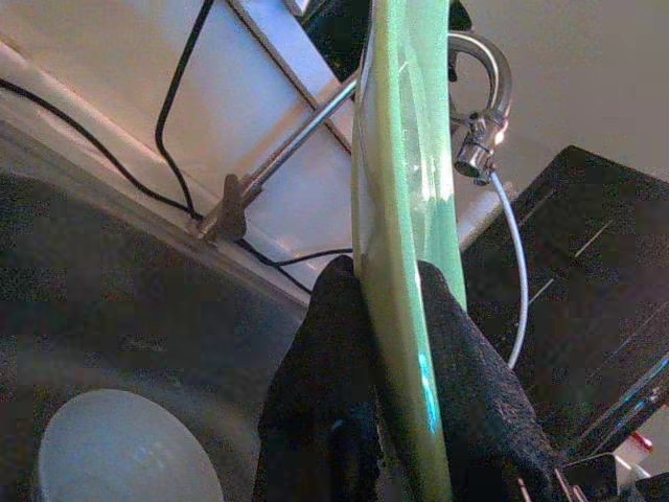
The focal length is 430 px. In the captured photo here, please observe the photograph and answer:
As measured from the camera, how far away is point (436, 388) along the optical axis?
61 millimetres

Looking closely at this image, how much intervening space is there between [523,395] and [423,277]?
0.077ft

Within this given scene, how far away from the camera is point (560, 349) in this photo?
0.527 m

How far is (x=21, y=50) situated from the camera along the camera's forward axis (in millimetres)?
349

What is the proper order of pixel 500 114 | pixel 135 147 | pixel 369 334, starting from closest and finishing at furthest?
pixel 369 334 → pixel 500 114 → pixel 135 147

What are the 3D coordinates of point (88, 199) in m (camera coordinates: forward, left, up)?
(0.348, 0.210, 0.044)

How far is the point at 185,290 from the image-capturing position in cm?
44.9

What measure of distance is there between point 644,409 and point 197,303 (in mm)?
522

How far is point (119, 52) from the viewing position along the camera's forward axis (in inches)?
14.99

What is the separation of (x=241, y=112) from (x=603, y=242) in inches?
19.14

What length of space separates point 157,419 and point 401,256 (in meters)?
0.414

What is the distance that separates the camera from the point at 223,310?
1.613ft

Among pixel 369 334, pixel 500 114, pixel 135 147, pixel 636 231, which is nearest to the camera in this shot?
pixel 369 334

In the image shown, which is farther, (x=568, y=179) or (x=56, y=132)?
(x=568, y=179)

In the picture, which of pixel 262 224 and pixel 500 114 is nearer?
pixel 500 114

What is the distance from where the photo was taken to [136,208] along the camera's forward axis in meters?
0.403

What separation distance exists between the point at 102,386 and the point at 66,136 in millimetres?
241

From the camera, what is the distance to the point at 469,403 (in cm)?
5.9

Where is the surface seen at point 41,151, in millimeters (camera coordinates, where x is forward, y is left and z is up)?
(332, 238, 81)

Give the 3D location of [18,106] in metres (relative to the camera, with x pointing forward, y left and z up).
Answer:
(0.355, 0.274, 0.124)

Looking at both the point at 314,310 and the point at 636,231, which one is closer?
the point at 314,310

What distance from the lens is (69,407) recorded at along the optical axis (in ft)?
1.112

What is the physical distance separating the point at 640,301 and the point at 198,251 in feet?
1.697
